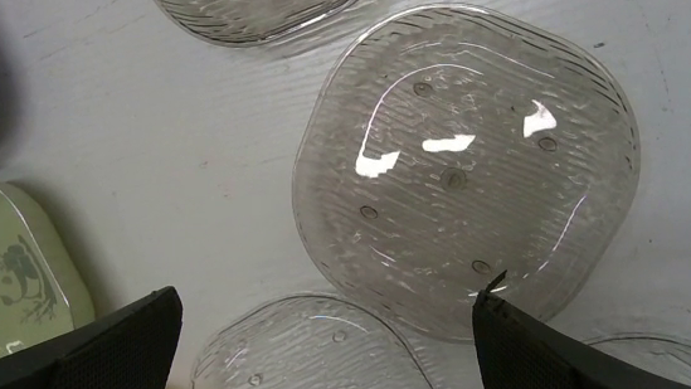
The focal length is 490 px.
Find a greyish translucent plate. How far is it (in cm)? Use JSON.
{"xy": [470, 150], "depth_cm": 23.3}
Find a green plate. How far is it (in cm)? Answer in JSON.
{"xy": [14, 290], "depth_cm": 33.4}
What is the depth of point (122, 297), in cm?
31.0
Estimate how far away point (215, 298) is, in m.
0.29
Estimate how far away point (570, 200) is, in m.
0.23
